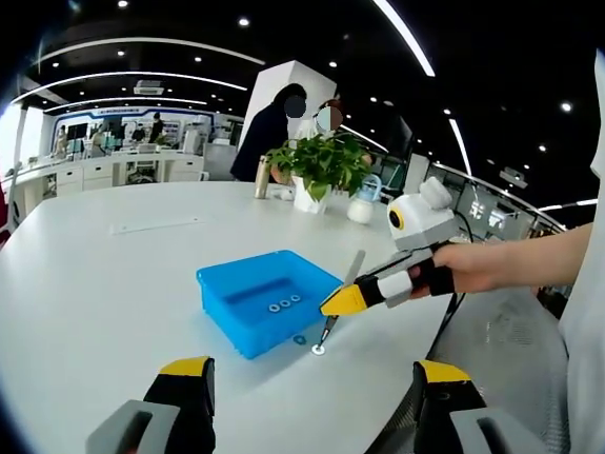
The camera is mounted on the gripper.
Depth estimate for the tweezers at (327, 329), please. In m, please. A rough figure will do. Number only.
0.24
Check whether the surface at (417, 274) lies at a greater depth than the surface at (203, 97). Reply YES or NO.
NO.
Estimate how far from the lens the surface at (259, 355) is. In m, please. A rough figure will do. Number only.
0.21
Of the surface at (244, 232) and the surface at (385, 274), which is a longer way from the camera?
surface at (244, 232)
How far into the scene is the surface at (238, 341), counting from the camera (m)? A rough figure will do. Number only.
0.21
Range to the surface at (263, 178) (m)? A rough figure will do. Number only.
0.92
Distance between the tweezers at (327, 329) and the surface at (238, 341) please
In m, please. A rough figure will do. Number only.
0.10
